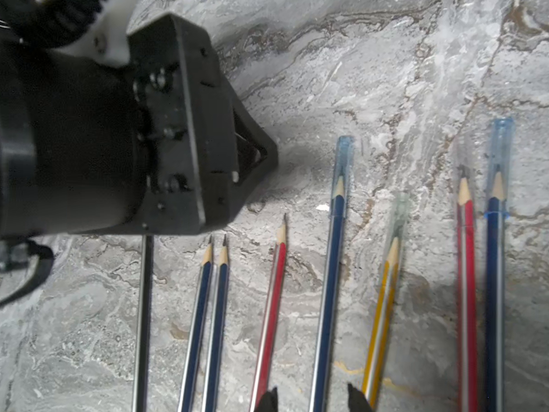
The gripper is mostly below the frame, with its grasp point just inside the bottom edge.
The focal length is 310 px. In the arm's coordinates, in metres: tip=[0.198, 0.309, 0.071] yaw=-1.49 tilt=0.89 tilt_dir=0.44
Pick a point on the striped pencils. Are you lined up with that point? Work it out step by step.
Striped pencils: pixel (494, 299)
Going straight down, the gripper lands at: (367, 391)
Offset right in the image ≈ 0.060 m
Offset up in the image ≈ 0.037 m
Image right, in the arm's axes = (cos(yaw), sin(yaw)) = (cos(-1.49), sin(-1.49)) = (0.081, -0.997)
Image up, in the arm's axes = (-sin(yaw), cos(yaw)) = (0.997, 0.081)
Move = offset right * image right + offset up * image up = 0.060 * (0.081, -0.997) + 0.037 * (0.997, 0.081) = (0.042, -0.057) m
New position = tip + move = (0.198, 0.309) + (0.042, -0.057) = (0.240, 0.252) m
Distance to move = sqrt(0.042^2 + (-0.057)^2) = 0.071 m
Lined up (within 0.02 m)? 0.071 >= 0.02, so no
